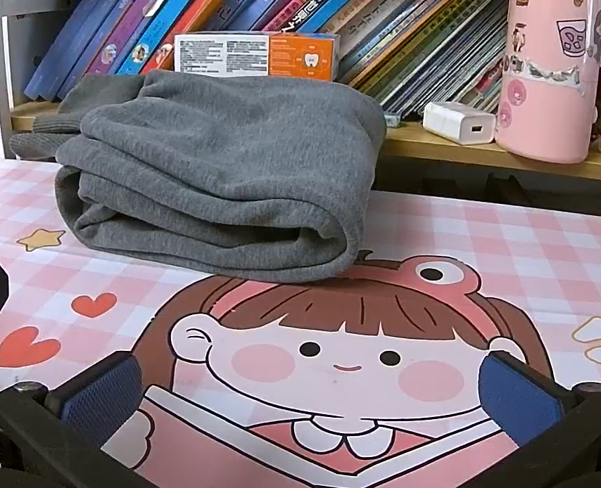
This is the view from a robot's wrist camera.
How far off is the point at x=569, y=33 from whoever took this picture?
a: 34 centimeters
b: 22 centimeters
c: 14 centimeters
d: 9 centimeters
a

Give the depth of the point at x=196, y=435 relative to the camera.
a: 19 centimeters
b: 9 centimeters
a

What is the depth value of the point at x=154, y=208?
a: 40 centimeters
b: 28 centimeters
b

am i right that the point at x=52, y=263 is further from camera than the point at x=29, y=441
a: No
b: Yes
b

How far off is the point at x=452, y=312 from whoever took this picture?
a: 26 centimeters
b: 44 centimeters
a

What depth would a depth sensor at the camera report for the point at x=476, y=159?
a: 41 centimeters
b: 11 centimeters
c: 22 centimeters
a

